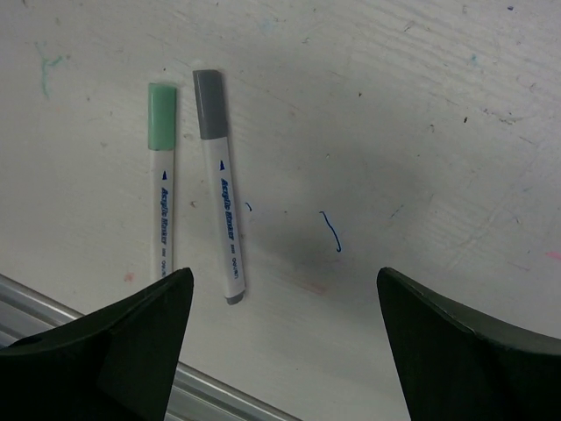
[request] distance from camera to the point at (349, 137)?
[reply] 6.2 in.
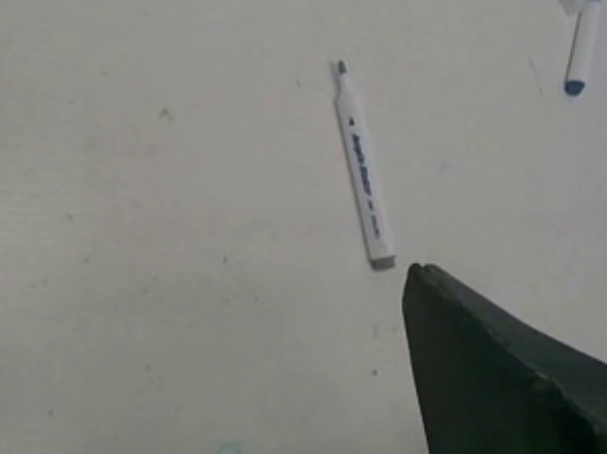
[request] distance from camera to the point at (524, 29)?
[reply] 22.3 in.
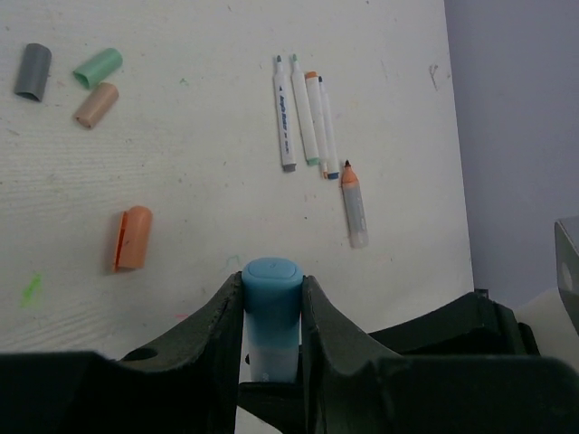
[request] distance from camera to the point at (169, 159)?
[reply] 10.3 in.
